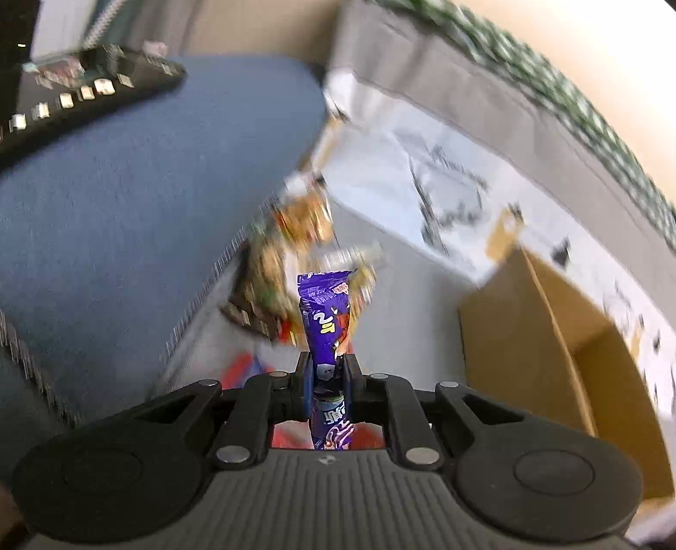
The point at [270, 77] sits 32.0 cm from the camera.
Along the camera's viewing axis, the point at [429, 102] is 54.6 cm out.
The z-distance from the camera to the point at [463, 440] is 6.6 cm.
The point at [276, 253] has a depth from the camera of 28.1 cm.
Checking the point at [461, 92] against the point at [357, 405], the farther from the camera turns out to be the point at [461, 92].
